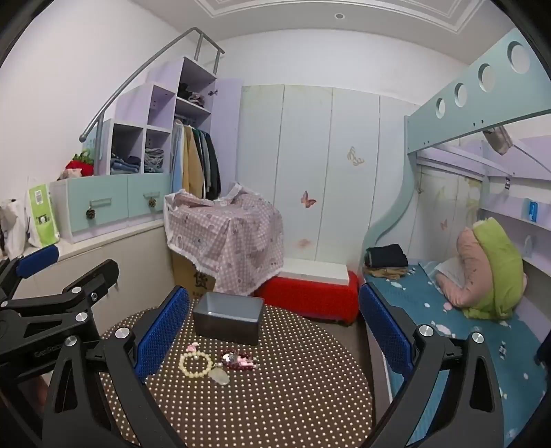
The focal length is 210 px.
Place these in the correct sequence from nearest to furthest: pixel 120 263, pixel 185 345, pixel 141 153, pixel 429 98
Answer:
pixel 185 345 → pixel 120 263 → pixel 141 153 → pixel 429 98

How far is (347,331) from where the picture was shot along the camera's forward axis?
1.42 meters

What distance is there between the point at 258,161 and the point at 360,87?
111.2cm

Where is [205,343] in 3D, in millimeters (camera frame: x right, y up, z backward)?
(-144, -247, -402)

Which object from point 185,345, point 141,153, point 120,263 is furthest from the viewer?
point 141,153

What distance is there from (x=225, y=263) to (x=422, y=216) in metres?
1.57

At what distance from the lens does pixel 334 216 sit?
1679 mm

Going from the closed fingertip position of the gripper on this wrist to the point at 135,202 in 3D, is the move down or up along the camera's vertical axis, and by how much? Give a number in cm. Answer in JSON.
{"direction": "up", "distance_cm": 19.6}

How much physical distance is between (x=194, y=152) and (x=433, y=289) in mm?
1972

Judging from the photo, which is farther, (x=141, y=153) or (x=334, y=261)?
(x=334, y=261)

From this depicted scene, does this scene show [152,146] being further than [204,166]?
No

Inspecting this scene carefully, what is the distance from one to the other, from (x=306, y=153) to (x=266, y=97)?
631 mm

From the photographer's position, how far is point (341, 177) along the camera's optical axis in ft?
5.25

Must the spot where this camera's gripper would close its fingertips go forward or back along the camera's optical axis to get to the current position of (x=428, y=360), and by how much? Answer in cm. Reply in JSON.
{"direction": "back", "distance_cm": 8.0}

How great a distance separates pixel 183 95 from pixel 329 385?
73.13 inches

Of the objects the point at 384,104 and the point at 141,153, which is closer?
the point at 141,153

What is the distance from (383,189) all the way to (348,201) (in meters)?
0.31

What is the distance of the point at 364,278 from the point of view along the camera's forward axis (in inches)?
55.82

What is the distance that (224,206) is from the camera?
1484 mm

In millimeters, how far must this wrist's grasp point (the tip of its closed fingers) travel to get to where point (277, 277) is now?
1449

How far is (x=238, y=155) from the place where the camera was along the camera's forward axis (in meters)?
1.76

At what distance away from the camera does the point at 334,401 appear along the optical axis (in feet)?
0.87

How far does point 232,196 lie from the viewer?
1680 mm

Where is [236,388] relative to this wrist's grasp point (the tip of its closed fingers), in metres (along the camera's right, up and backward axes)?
(-0.062, -0.241, -0.163)

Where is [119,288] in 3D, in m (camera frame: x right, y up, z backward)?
(-0.774, -0.298, -0.852)

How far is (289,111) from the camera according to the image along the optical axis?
1581 millimetres

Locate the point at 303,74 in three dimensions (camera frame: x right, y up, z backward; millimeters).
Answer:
(281, 1348, -1475)
